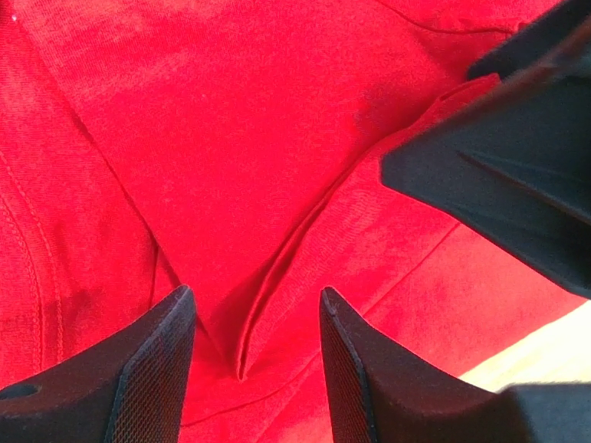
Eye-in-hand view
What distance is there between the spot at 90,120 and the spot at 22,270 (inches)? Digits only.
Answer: 2.1
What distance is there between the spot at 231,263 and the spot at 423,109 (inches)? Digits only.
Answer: 4.2
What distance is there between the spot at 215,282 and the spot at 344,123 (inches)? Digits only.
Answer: 3.2
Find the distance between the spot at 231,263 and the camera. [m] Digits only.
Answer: 0.188
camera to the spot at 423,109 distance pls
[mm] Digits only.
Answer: 219
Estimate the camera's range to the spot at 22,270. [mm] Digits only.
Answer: 160
